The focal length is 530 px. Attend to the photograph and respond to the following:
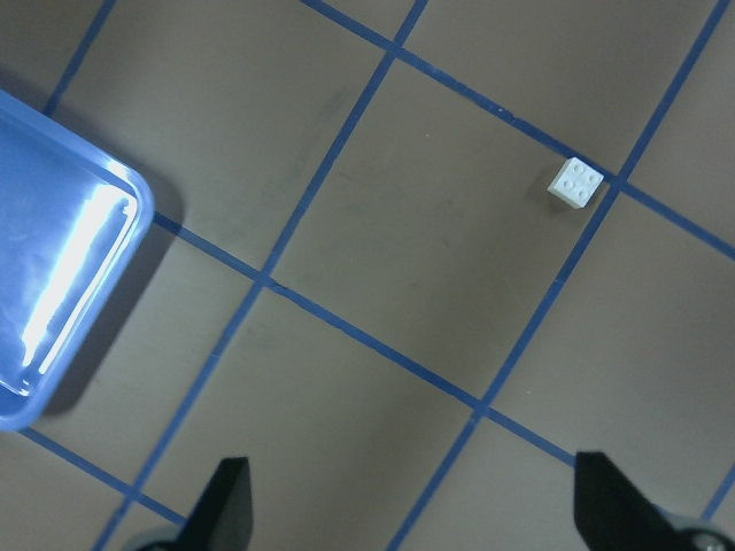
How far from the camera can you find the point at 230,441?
50.2cm

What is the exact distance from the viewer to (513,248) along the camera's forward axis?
1.604ft

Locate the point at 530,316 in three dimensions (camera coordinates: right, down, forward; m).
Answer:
(0.147, 0.038, 0.492)

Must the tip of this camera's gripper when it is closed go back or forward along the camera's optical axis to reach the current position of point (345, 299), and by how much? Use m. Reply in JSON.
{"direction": "forward", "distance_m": 0.333}

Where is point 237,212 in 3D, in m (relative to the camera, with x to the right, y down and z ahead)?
(-0.121, -0.057, 0.488)

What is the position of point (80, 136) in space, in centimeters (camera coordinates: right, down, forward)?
(-26.3, -12.7, 48.5)

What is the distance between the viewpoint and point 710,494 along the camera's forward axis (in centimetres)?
50.1

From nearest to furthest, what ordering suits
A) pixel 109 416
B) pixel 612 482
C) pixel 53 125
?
pixel 612 482
pixel 53 125
pixel 109 416

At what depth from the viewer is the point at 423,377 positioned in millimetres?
497

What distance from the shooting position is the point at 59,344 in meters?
0.49

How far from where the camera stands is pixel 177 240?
49.0 cm

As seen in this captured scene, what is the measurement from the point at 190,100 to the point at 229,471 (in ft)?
1.39

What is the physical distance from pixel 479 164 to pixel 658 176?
0.532 ft

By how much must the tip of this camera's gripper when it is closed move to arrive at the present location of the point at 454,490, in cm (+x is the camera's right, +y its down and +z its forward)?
(6.8, 14.5, 34.3)

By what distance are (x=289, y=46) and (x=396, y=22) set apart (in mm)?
98

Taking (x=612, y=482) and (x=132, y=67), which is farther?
(x=132, y=67)

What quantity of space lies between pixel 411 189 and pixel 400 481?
10.73 inches

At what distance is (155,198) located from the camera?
1.599ft

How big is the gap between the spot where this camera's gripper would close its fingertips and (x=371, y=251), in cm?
33.9

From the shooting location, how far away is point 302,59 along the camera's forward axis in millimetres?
480

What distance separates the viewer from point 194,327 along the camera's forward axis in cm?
49.5

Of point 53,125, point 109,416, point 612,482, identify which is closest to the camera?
point 612,482

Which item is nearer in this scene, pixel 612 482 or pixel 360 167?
pixel 612 482

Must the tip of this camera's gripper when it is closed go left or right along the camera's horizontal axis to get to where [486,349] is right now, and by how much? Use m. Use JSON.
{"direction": "right", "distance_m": 0.096}

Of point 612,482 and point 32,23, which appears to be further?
point 32,23

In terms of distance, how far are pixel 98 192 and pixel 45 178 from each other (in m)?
0.05

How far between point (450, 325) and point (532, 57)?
0.25m
